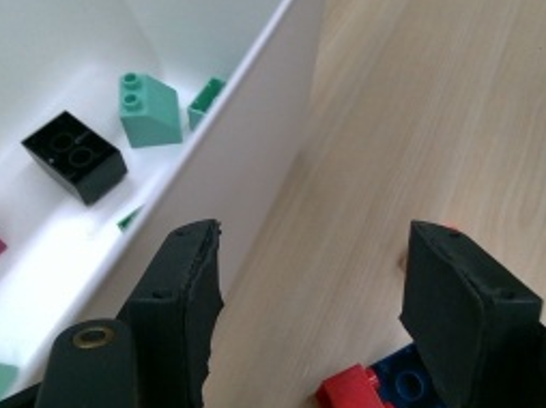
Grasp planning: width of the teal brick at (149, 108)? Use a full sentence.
From the image, the width of the teal brick at (149, 108) is estimated at 3.4 cm.
